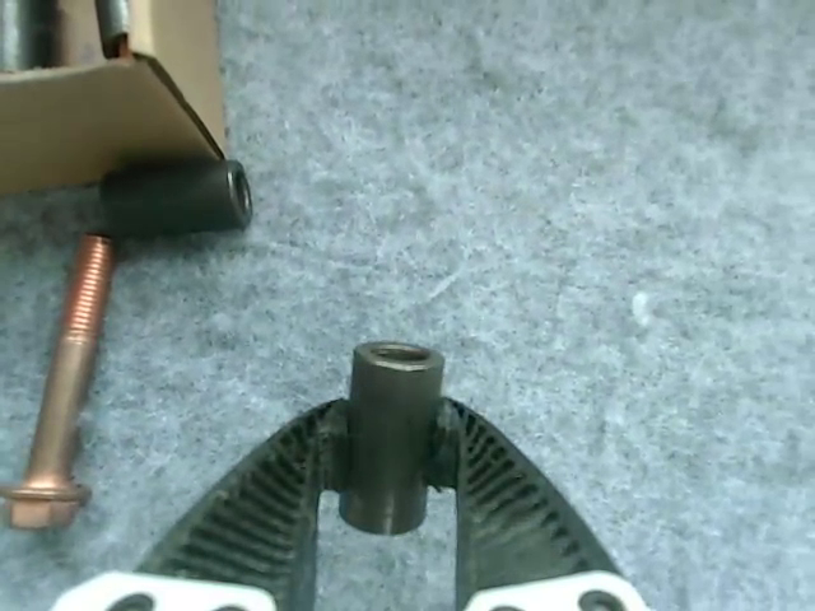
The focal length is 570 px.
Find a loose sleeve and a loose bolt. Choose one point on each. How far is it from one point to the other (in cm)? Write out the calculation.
Loose sleeve: at (176, 196), depth ≈ 14.8 cm
Loose bolt: at (63, 383), depth ≈ 14.5 cm
Difference across the image ≈ 5.5 cm
Depth difference = 14.8 − 14.5 = 0.3 cm
Total distance = √(difference across the image² + depth difference²) = √(5.5² + 0.3²) = 5.5 cm
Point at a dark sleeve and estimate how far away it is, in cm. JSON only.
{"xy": [392, 427], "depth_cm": 11.0}
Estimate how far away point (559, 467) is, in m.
0.150
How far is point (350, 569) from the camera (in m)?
0.145
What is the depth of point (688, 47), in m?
0.174
